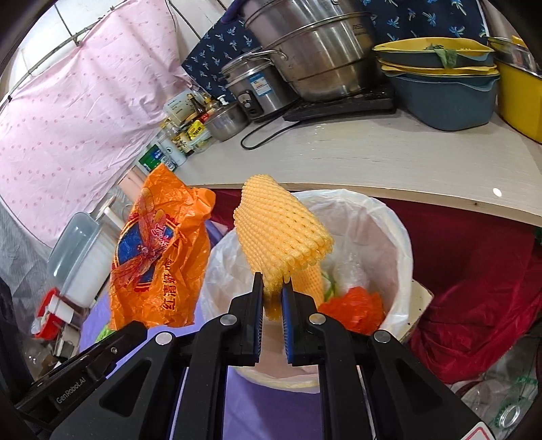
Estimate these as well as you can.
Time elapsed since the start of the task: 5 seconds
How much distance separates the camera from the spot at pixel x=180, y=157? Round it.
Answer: The estimated depth of the spot at pixel x=180, y=157 from the camera is 97 cm.
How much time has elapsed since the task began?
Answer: 5 seconds
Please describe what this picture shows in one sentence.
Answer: A black two-fingered gripper holds a piece of foam netting above a bin lined with a white plastic bag, with a counter behind it.
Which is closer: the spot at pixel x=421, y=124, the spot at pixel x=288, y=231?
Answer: Between the spot at pixel x=421, y=124 and the spot at pixel x=288, y=231, the one closer to the camera is the spot at pixel x=288, y=231.
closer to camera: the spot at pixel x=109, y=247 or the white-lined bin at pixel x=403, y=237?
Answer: Of the spot at pixel x=109, y=247 and the white-lined bin at pixel x=403, y=237, the camera is closer to the white-lined bin at pixel x=403, y=237.
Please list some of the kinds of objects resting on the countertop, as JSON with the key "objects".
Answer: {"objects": ["metal pots", "bottles", "plastic basins", "black cable"]}
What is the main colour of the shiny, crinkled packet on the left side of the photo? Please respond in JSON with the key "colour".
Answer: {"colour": "orange"}
